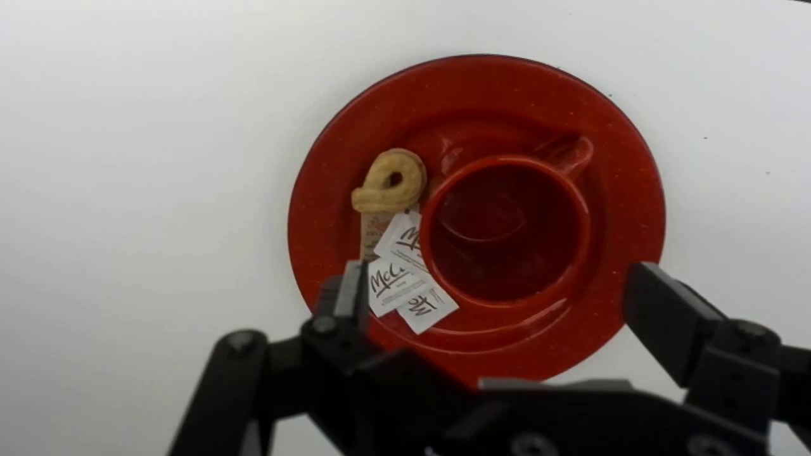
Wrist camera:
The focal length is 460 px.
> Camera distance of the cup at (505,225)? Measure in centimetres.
33.3
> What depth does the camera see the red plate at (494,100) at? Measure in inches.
11.7
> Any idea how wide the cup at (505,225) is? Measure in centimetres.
8.9
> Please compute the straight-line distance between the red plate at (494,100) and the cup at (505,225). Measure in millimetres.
89
